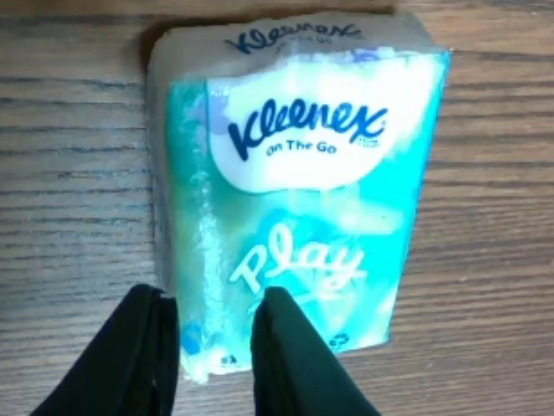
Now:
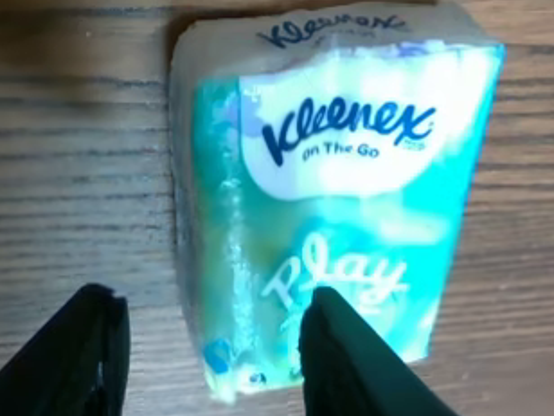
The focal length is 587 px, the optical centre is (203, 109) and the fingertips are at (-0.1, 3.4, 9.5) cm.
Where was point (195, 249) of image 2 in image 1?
[169, 238]
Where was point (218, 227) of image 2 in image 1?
[189, 217]
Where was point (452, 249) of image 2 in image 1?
[407, 239]
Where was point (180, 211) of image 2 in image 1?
[157, 205]
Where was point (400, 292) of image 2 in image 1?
[358, 279]
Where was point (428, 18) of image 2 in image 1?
[382, 27]
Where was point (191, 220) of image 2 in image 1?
[166, 212]
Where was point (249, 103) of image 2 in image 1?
[216, 103]
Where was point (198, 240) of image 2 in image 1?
[172, 229]
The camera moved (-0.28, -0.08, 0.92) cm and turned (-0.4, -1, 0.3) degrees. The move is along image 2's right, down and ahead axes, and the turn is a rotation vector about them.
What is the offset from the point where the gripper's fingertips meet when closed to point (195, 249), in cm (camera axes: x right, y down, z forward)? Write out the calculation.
In image 1: (169, 238)
Lens distortion: small
With the camera's turn undone = (169, 238) rotated by (0.4, 1, -0.3) degrees = (180, 234)
Parallax in x = 180 - 195 = -15 px
Pixels from centre = 180 - 203 = -23 px
Depth = (focal length * move right - pixels from centre * move ahead) / parallax = (587 * (-0.28) - (-23) * 0.92) / (-15) = (-164.36 - (-21.16)) / (-15) = -143.2 / (-15) = 9.5 cm
Right of the camera = (x - centre x) * depth / focal length = (195 - 203) * 9.5 / 587 = -0.1 cm
Down from the camera = (y - centre y) * depth / focal length = (249 - 109) * 9.5 / 587 = 2.3 cm
From the fingertips = (right, down, depth) - fingertips = (-0.1, 2.3, 9.5) - (-0.1, 3.4, 9.5) = (0.0, -1.1, 0.0) cm
Between the fingers? yes
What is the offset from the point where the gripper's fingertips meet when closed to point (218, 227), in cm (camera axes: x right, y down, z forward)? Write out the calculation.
In image 1: (189, 217)
Lens distortion: small
With the camera's turn undone = (189, 217) rotated by (0.4, 1, -0.3) degrees = (200, 213)
Parallax in x = 200 - 218 = -18 px
Pixels from centre = 200 - 203 = -3 px
Depth = (focal length * move right - pixels from centre * move ahead) / parallax = (587 * (-0.28) - (-3) * 0.92) / (-18) = (-164.36 - (-2.76)) / (-18) = -161.6 / (-18) = 9.0 cm
Right of the camera = (x - centre x) * depth / focal length = (218 - 203) * 9.0 / 587 = 0.2 cm
Down from the camera = (y - centre y) * depth / focal length = (227 - 109) * 9.0 / 587 = 1.8 cm
From the fingertips = (right, down, depth) - fingertips = (0.2, 1.8, 9.0) - (-0.1, 3.4, 9.5) = (0.3, -1.6, -0.5) cm
Between the fingers? maybe
